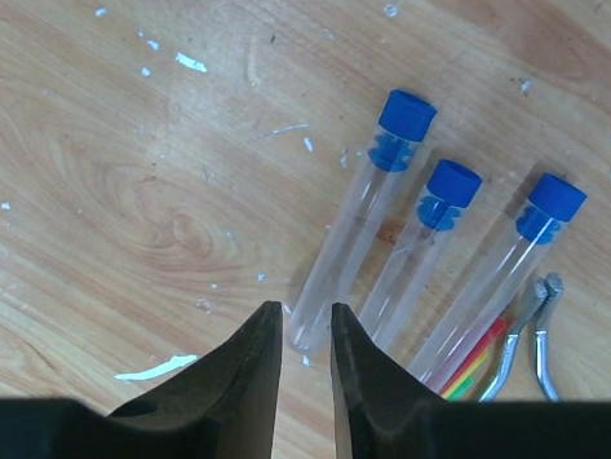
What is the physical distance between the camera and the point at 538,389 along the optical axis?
0.163m

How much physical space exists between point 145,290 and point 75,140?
0.169 feet

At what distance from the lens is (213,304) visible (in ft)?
0.548

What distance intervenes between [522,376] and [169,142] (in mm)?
134

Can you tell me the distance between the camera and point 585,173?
5.30 inches

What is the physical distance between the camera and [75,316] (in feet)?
0.580

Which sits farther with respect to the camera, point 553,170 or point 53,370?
point 53,370

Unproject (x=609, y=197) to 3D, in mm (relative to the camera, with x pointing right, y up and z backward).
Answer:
(85, 9, -136)

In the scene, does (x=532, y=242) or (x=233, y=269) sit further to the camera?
(x=233, y=269)

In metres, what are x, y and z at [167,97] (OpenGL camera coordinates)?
(-0.038, 0.037, -0.143)

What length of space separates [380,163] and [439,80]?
0.026 meters

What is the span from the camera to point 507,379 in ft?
0.532

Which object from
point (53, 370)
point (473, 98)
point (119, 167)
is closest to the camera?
point (473, 98)

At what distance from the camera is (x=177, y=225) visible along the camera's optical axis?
0.517 ft

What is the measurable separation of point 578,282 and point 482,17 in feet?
0.268

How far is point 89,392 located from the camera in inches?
7.48

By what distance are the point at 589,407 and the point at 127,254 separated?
0.152 meters

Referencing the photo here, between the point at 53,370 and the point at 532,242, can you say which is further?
the point at 53,370

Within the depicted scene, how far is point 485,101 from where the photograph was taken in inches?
5.16

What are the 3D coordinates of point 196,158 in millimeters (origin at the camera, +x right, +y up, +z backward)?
(-31, 21, -148)

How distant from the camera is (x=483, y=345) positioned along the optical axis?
155 millimetres

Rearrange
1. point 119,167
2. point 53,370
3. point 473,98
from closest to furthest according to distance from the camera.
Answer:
point 473,98 < point 119,167 < point 53,370

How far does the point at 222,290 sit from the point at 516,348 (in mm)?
96
